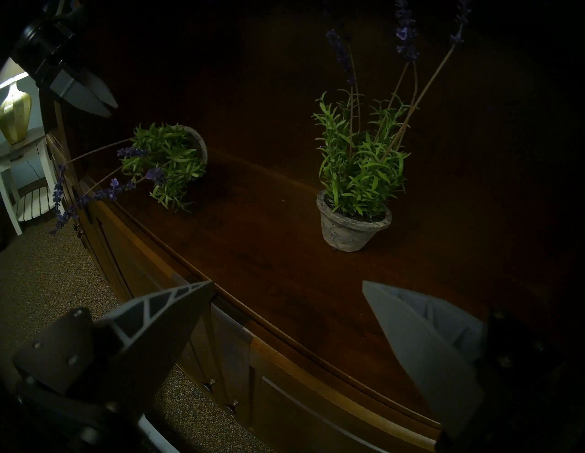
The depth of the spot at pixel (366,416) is 15.9 centimetres.
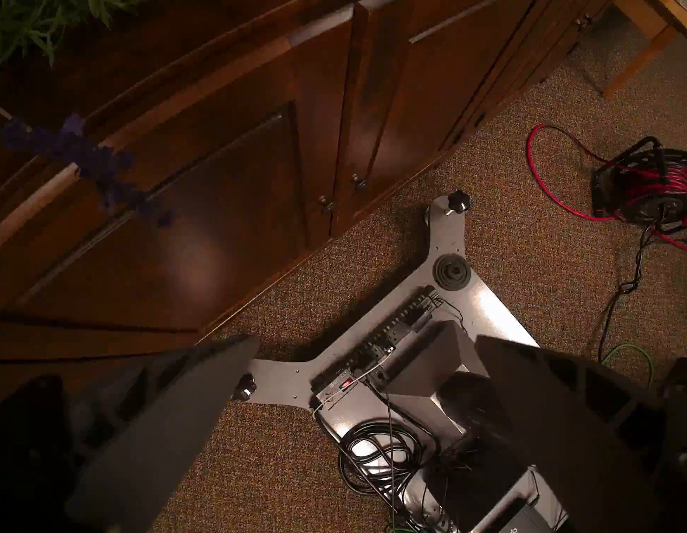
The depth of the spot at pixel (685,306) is 100.5 centimetres.
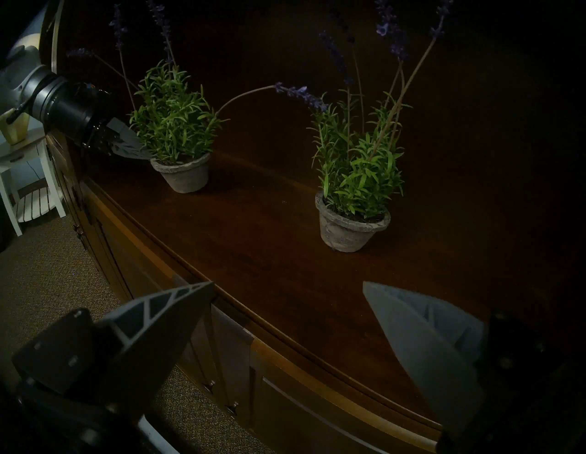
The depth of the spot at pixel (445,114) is 27.1 centimetres.
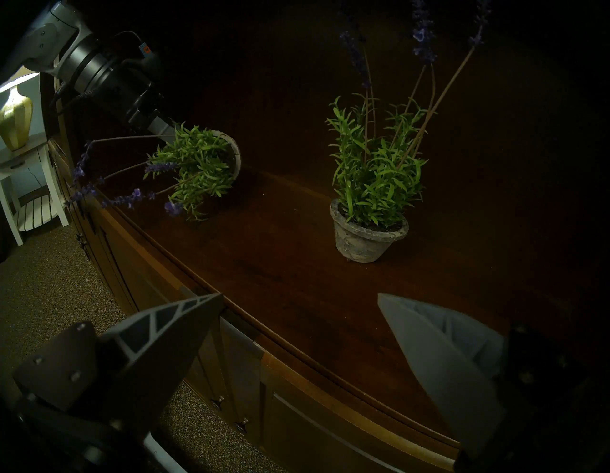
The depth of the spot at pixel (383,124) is 33.4 centimetres.
